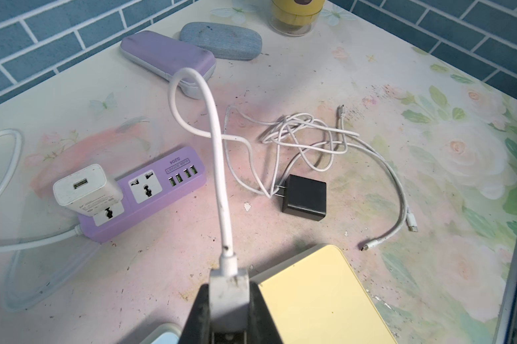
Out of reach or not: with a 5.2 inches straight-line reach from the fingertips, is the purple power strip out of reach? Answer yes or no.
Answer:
Yes.
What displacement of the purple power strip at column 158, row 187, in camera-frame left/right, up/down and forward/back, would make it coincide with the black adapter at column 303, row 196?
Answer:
Right 7.3 inches / down 0.5 inches / forward 0.4 inches.
